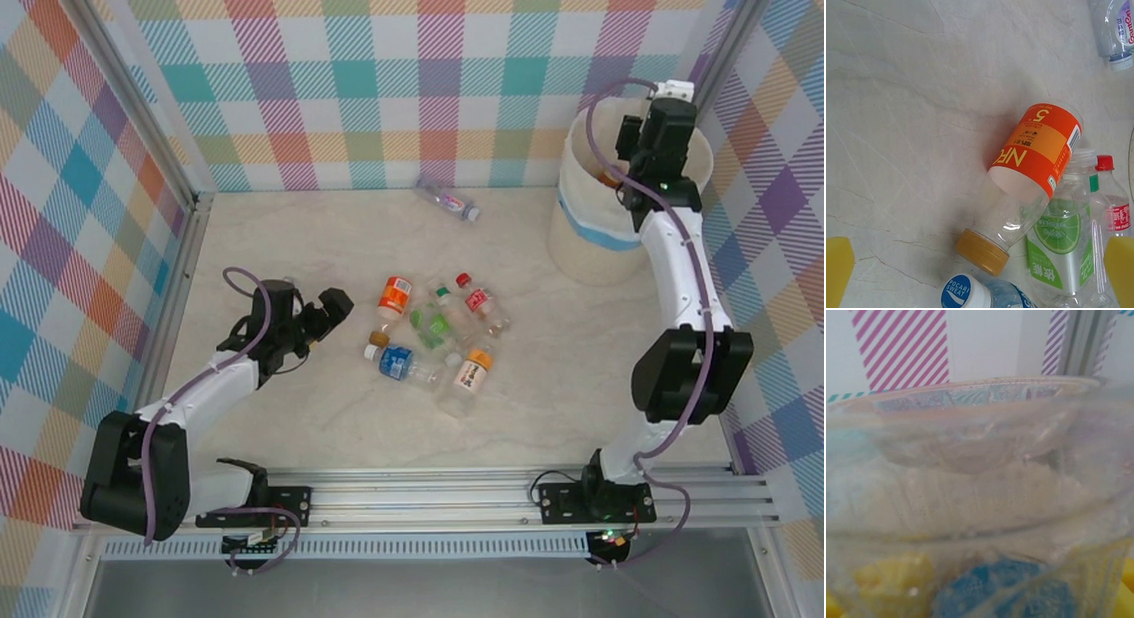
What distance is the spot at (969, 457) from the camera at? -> 23.7 centimeters.
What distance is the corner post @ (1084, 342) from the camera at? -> 29.5 centimeters.
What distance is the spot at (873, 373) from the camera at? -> 27.2 centimeters.
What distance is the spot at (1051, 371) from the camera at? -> 33.8 centimeters.
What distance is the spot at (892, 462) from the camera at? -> 22.8 centimeters.
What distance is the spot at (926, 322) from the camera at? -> 25.8 centimeters.
